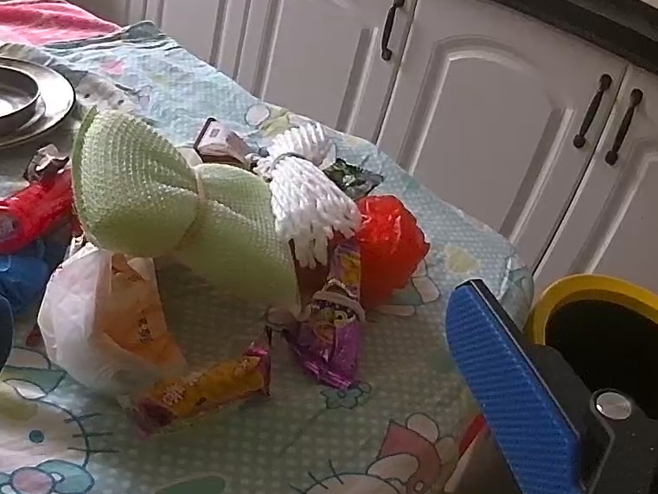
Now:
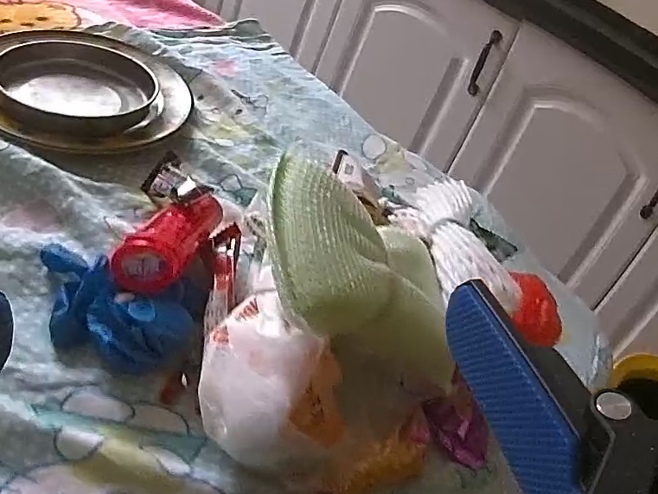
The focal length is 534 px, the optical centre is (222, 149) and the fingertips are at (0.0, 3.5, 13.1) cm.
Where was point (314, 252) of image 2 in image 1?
[104, 180]
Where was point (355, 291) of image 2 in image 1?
[150, 212]
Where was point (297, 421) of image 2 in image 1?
[118, 338]
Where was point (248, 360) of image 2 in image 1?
[67, 284]
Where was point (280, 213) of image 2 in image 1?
[80, 154]
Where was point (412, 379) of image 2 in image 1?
[273, 311]
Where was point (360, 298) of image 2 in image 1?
[156, 219]
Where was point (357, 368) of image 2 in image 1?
[217, 306]
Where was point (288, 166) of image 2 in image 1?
[94, 118]
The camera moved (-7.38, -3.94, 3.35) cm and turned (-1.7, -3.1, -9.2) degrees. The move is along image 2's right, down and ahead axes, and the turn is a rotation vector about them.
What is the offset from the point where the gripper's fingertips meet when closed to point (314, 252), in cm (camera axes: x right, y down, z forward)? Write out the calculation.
In image 1: (104, 180)
Lens distortion: small
With the camera's turn undone = (104, 180) rotated by (1.7, 3.1, 9.2) degrees = (132, 147)
Parallax in x = 132 - 314 = -182 px
Pixels from centre = 132 - 222 = -90 px
Depth = (focal length · move right - pixels from centre · move ahead) / parallax = (534 · (-7.38) - (-90) · 3.35) / (-182) = (-3940.92 - (-301.5)) / (-182) = -3639.42 / (-182) = 20.0 cm
Right of the camera ≈ 3.6 cm
Down from the camera ≈ 3.9 cm
From the fingertips = (right, down, depth) - fingertips = (3.6, 3.9, 20.0) - (0.0, 3.5, 13.1) = (3.6, 0.4, 6.9) cm
Would closing now pinch that exact spot? no
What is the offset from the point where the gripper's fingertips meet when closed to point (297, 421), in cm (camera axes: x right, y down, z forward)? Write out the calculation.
In image 1: (118, 338)
Lens distortion: too large to triangulate
Estimated depth ≈ 18.9 cm
Right of the camera ≈ 3.0 cm
Down from the camera ≈ 10.7 cm
From the fingertips = (right, down, depth) - fingertips = (3.0, 10.7, 18.9) - (0.0, 3.5, 13.1) = (3.0, 7.2, 5.8) cm
Would closing now pinch that exact spot? no
